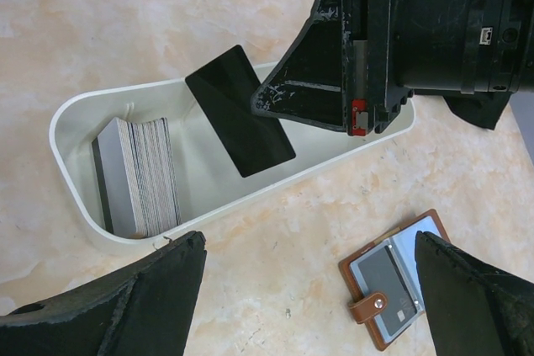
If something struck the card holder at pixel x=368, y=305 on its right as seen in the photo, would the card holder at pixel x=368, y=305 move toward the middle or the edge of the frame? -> The middle
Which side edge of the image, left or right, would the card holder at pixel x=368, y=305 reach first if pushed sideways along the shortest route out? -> Right
